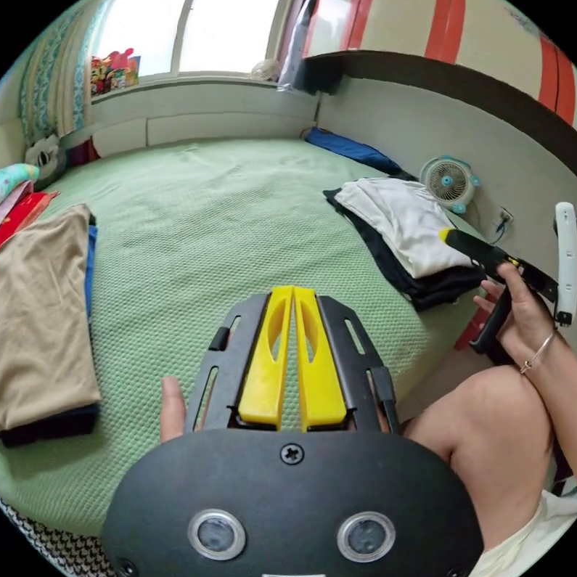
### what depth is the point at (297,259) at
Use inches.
17.8 inches.

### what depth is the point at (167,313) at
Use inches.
12.5 inches.

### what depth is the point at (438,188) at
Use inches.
37.1 inches.

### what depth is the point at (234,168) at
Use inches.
33.3 inches.

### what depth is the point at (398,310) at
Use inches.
15.0 inches.

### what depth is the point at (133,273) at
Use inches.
13.9 inches.

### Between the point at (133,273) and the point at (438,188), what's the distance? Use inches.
57.9 inches.

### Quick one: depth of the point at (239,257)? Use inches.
17.0 inches.

